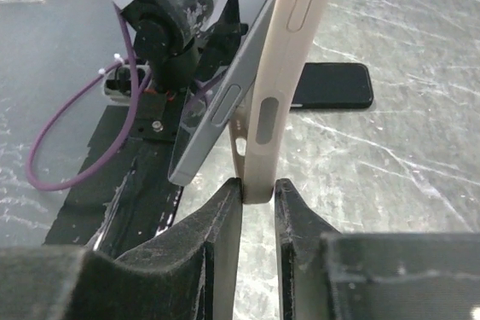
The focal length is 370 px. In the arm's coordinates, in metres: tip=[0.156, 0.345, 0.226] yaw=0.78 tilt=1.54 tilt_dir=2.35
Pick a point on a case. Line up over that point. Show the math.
Case: pixel (287, 66)
Spot straight below the gripper: (260, 186)
Gap right in the picture ~ 0.011 m
Gap up in the picture ~ 0.001 m
Picture right, in the arm's axes = (cos(yaw), sin(yaw)) = (cos(0.78), sin(0.78)) = (0.711, 0.703)
Picture up, in the arm's axes = (-sin(yaw), cos(yaw)) = (-0.703, 0.711)
Move = gap right * picture right + gap up * picture up = 0.011 * (0.711, 0.703) + 0.001 * (-0.703, 0.711) = (0.007, 0.008) m
New position = tip + move = (0.156, 0.345) + (0.007, 0.008) = (0.163, 0.353) m
Length of the move = sqrt(0.007**2 + 0.008**2) = 0.011 m
Lined up to begin with (within 0.02 m)? 0.011 < 0.02, so yes
